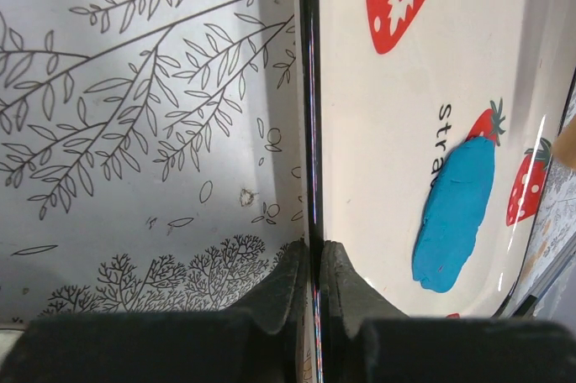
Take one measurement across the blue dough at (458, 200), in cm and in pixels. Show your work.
Physical span: about 11.1 cm
Opposite edges: (429, 289), (479, 137)
Span in the image = sqrt((479 - 429)^2 + (289 - 137)^2) = 160 px
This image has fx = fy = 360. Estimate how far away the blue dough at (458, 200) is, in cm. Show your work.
Depth = focal length * physical span / span in the image = 360 * 11.1 / 160 = 25.0 cm
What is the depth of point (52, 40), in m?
0.078
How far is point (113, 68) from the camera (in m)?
0.088
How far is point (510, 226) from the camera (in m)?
0.344
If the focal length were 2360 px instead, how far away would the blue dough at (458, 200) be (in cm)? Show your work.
Depth = focal length * physical span / span in the image = 2360 * 11.1 / 160 = 163.7 cm
